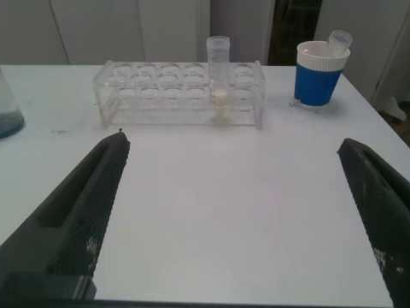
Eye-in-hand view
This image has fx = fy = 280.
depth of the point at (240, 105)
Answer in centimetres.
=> 41.1 cm
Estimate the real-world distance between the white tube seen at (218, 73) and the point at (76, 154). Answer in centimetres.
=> 22.0 cm
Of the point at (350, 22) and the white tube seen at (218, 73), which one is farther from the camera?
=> The point at (350, 22)
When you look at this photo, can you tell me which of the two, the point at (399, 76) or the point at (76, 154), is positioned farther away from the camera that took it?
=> The point at (399, 76)
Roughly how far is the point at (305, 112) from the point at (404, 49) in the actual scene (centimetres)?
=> 139.2 cm
